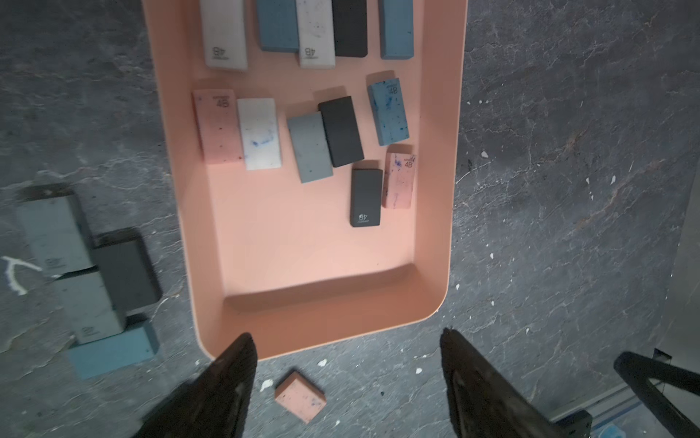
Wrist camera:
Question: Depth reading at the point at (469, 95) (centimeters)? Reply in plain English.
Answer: About 21.3 cm from the camera.

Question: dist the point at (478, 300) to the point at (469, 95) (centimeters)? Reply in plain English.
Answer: About 19.9 cm.

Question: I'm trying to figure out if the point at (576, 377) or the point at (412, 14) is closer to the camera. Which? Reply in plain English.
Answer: That would be the point at (412, 14).

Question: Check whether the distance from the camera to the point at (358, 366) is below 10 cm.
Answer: No.

